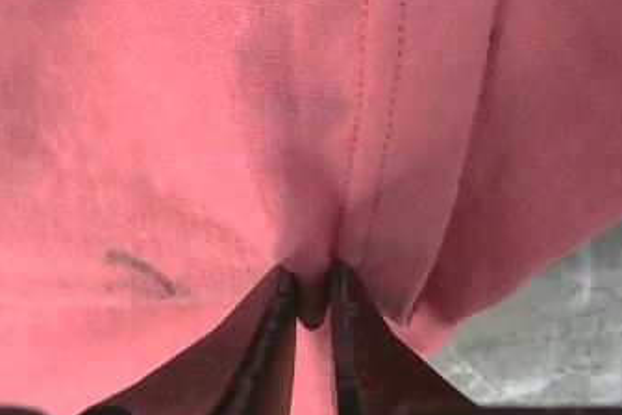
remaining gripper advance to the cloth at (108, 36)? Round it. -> ~0.02 metres
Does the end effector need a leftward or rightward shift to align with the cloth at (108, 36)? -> Left
